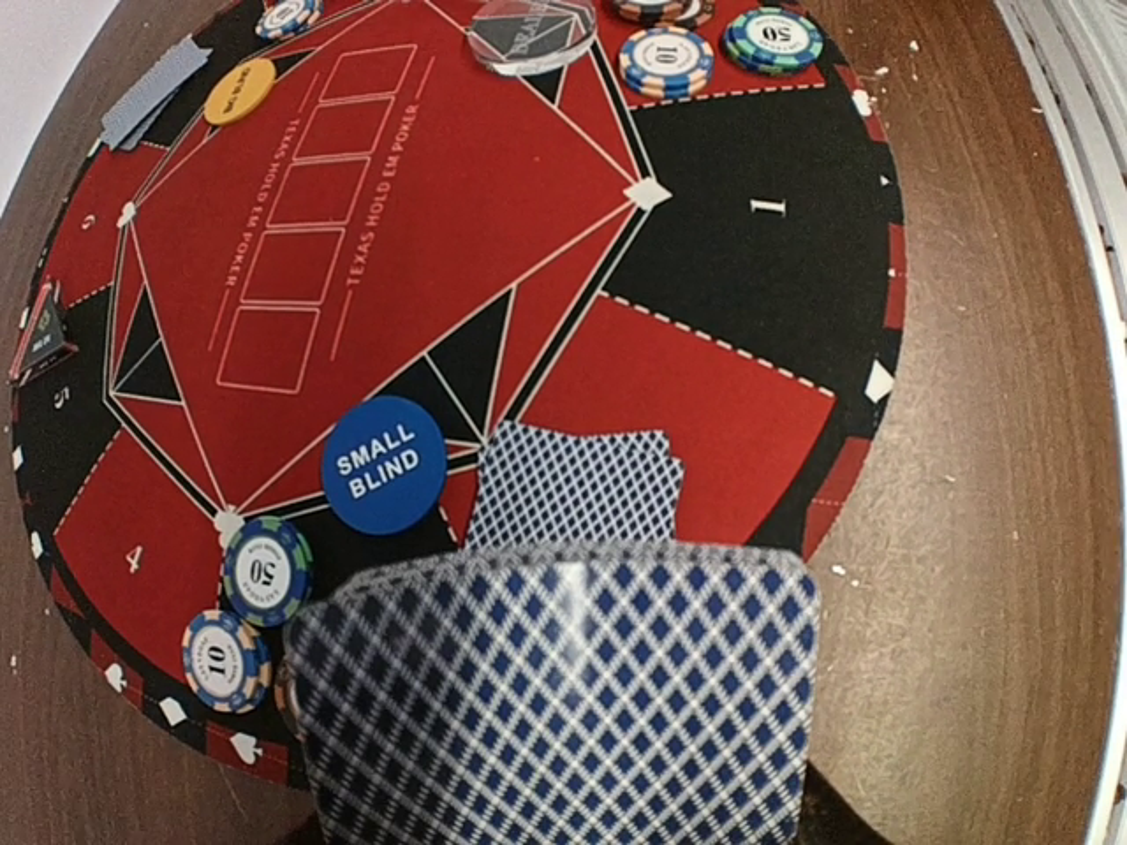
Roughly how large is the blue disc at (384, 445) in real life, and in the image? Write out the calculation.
Physical span: about 4.8 cm
Endpoints: (384, 396), (384, 534)
Span in pixels = 534 - 396 = 138 px
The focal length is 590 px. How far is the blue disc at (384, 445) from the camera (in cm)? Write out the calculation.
Depth = focal length * physical span / span in pixels = 590 * 4.8 / 138 = 20.5 cm
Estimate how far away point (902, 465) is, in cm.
17.8
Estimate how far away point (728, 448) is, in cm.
18.5
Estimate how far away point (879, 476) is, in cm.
17.9
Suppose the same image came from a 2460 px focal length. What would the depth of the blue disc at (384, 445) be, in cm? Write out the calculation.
Depth = focal length * physical span / span in pixels = 2460 * 4.8 / 138 = 85.6 cm
